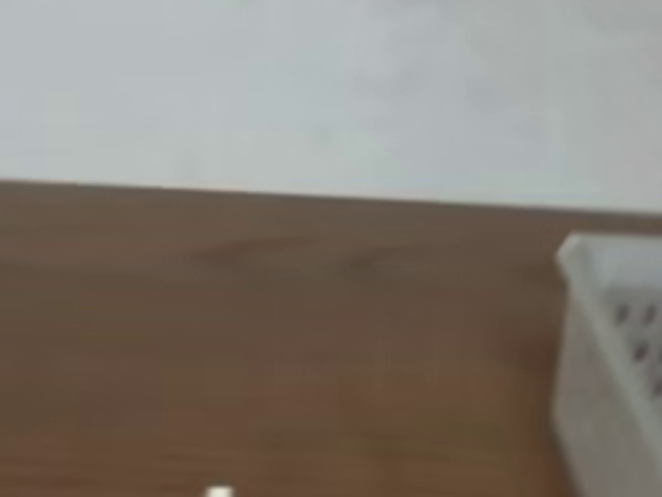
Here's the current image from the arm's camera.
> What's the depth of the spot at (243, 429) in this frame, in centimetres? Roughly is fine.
I'd estimate 40cm.
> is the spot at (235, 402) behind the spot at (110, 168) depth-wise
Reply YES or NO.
NO
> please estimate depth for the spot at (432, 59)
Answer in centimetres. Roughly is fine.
60cm or so.
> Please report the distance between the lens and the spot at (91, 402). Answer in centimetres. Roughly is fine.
The spot at (91, 402) sits about 41cm away.
